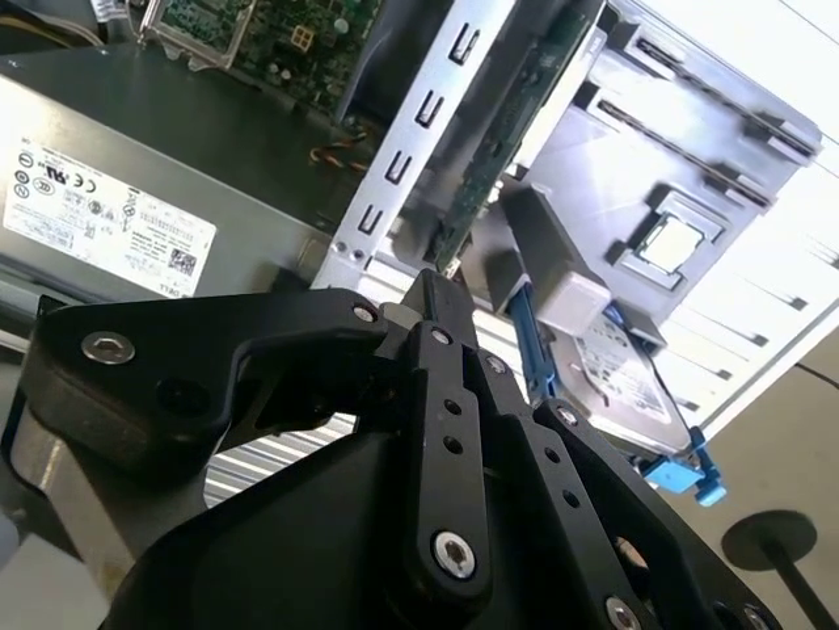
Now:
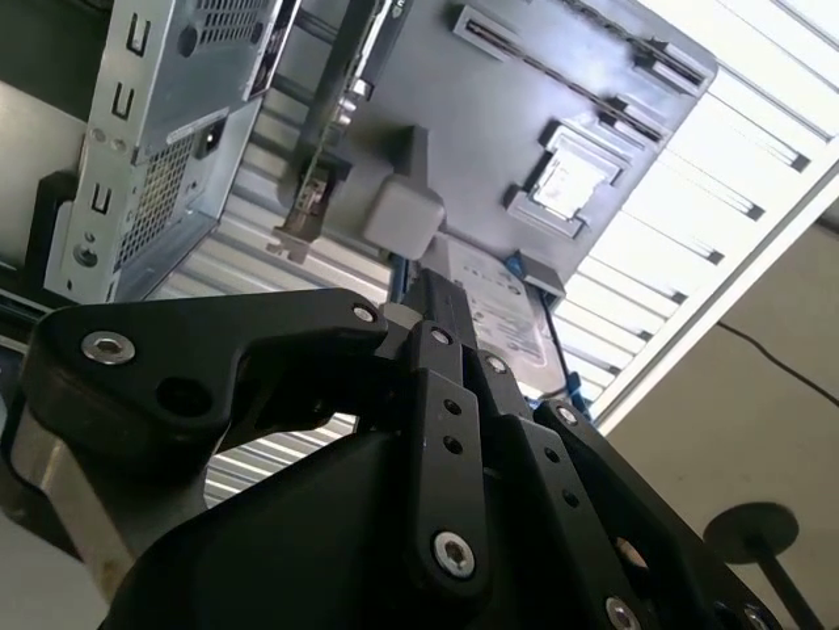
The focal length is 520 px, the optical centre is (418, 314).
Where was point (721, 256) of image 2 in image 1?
[805, 303]
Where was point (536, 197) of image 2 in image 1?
[642, 254]
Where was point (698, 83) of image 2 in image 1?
[807, 154]
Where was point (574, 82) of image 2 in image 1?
[690, 153]
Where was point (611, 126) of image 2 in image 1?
[721, 192]
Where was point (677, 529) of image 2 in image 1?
on the gripper
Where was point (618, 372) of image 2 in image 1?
[696, 408]
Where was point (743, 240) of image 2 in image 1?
[827, 289]
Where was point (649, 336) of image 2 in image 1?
[729, 376]
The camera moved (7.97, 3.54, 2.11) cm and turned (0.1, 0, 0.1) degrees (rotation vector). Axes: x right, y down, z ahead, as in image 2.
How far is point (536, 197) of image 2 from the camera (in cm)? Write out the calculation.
Same point in image 1: (642, 254)
Lens distortion: small
Corrected for the turn = (642, 254) rotated by (-0.1, 0, -0.1) degrees = (642, 255)
Disparity in x = 642 - 536 = 106 px
Pixels from centre = 642 - 418 = 224 px
Depth = (focal length * move right - pixels from centre * move ahead) / disparity = (520 * 7.97 - 224 * 2.11) / 106 = (4144.4 - 472.64) / 106 = 3671.76 / 106 = 34.6 cm
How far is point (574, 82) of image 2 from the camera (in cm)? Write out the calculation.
Same point in image 1: (690, 153)
Lens distortion: small
Corrected for the turn = (690, 153) rotated by (-0.1, 0, -0.1) degrees = (690, 154)
Disparity in x = 690 - 574 = 116 px
Pixels from centre = 690 - 418 = 272 px
Depth = (focal length * move right - pixels from centre * move ahead) / disparity = (520 * 7.97 - 272 * 2.11) / 116 = (4144.4 - 573.92) / 116 = 3570.48 / 116 = 30.8 cm
